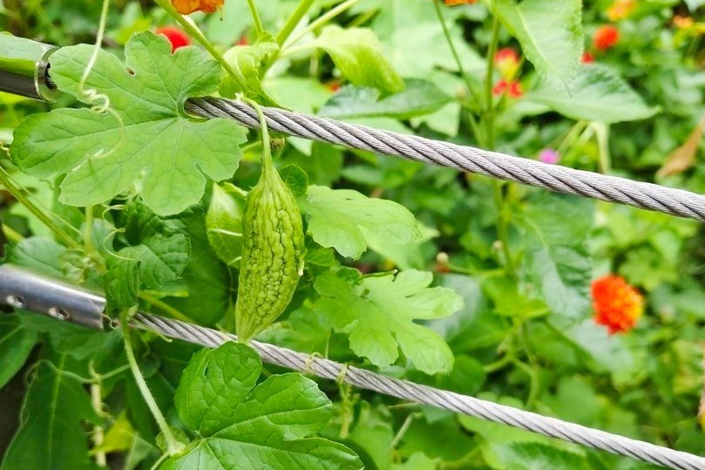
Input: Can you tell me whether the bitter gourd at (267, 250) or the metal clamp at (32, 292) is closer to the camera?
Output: the bitter gourd
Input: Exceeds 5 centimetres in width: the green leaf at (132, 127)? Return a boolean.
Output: true
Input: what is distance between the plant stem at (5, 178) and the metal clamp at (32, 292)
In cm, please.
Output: 6 centimetres
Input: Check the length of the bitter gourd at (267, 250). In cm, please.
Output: 9 centimetres
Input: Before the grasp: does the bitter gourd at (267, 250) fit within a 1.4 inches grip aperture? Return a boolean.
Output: true
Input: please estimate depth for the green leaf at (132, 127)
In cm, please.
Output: 38 centimetres
